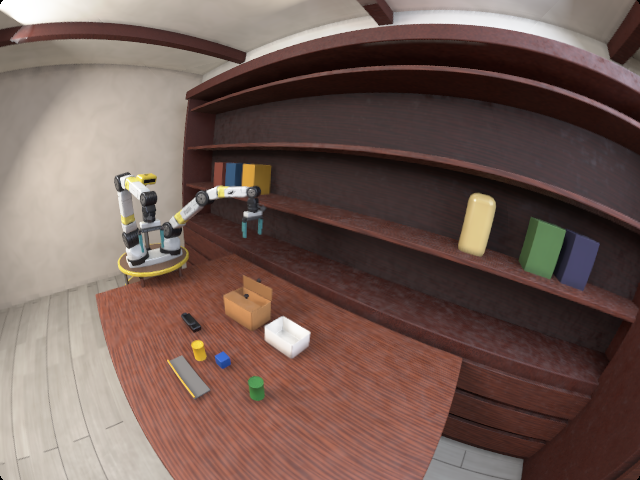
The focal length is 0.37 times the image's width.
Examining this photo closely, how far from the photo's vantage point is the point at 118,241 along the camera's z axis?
253.0cm

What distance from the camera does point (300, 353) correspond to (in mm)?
1024

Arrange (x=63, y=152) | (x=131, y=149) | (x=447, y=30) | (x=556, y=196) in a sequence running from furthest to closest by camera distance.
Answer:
(x=131, y=149) → (x=63, y=152) → (x=556, y=196) → (x=447, y=30)

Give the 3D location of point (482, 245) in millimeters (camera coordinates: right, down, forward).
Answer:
(841, 28, 1044)

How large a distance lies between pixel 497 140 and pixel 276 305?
166.5 centimetres

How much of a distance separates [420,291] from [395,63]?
154.7cm

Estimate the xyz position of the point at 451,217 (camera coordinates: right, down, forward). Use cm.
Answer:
(82.2, -14.1, 134.1)

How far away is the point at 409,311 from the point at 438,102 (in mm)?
1318

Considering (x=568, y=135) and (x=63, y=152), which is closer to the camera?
(x=568, y=135)

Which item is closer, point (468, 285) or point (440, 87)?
point (440, 87)

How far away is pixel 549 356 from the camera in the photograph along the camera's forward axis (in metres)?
0.82

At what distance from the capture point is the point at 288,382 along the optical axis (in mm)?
851

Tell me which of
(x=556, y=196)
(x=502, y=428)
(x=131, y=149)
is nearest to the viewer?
(x=556, y=196)

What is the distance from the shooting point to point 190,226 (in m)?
2.61

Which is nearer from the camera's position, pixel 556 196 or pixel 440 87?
pixel 556 196

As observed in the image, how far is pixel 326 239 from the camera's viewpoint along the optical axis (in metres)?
1.95

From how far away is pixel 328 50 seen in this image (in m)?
1.15

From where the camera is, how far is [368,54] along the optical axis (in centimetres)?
113.4

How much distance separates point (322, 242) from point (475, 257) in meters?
1.22

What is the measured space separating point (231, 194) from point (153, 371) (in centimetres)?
104.8

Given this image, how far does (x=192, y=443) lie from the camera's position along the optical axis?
19.69 inches

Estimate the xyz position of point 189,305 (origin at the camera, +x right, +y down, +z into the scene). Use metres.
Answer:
(-0.764, 0.384, 1.226)

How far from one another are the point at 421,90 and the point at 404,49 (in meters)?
0.30
